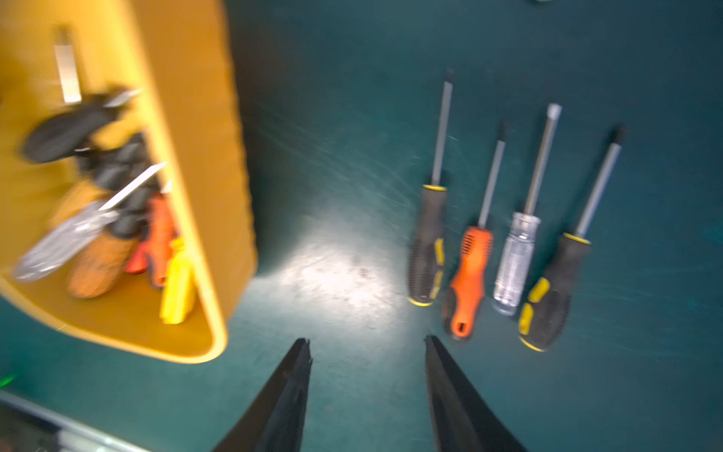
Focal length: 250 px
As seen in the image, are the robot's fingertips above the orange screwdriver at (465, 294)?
no

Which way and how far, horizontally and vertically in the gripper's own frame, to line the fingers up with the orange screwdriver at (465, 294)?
right by 7.9 centimeters, then down by 4.5 centimeters

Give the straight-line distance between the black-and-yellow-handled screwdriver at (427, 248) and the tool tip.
~10.1 centimeters

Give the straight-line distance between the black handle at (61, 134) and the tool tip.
~21.9 centimeters

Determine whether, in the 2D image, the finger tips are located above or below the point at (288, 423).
above

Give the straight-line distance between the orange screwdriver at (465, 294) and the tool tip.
~12.6 centimeters

